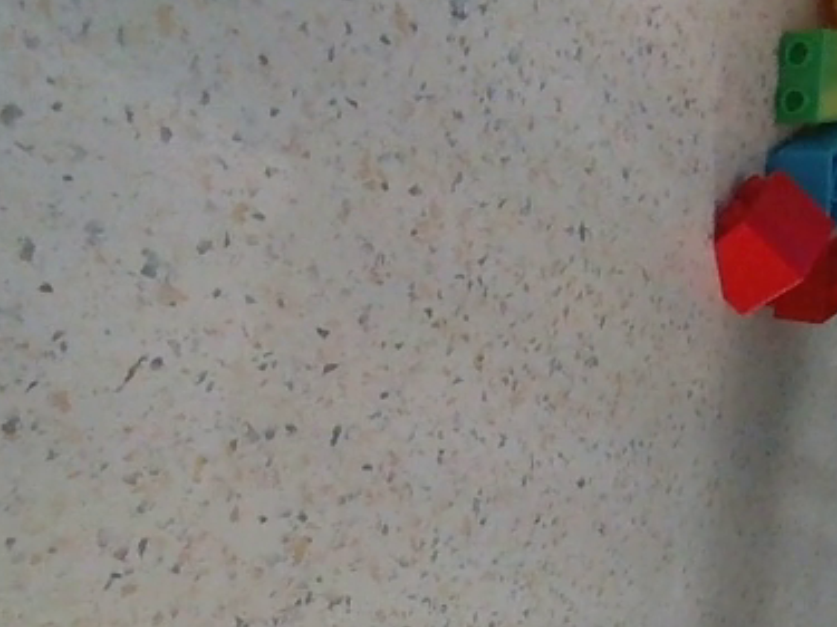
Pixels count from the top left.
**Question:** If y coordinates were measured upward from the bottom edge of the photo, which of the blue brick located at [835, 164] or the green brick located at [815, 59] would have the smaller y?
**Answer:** the blue brick

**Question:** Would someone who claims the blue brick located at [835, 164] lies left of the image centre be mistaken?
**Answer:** yes

